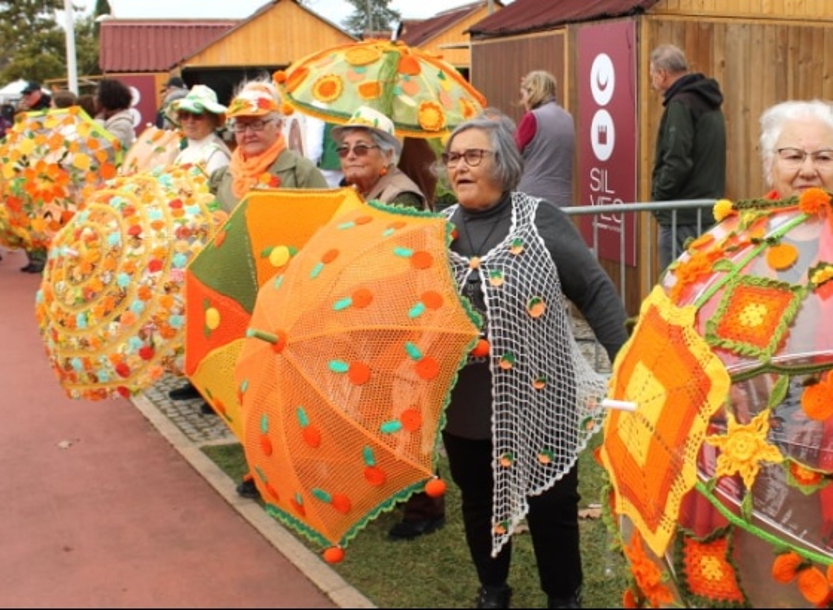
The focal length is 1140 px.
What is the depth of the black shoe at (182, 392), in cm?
795.7
